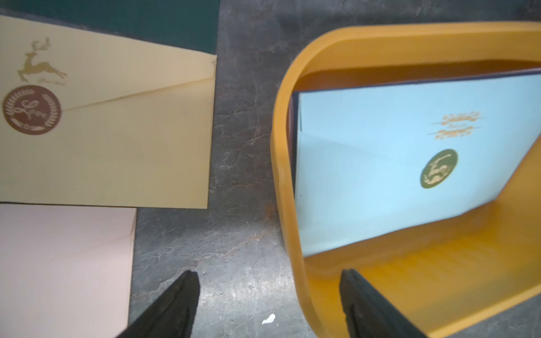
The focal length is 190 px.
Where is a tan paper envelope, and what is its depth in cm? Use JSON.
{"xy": [106, 133], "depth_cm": 12.9}
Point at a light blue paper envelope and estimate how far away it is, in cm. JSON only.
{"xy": [372, 134], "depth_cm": 11.6}
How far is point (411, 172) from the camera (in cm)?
13.7
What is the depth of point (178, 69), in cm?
13.8
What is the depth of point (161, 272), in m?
0.137
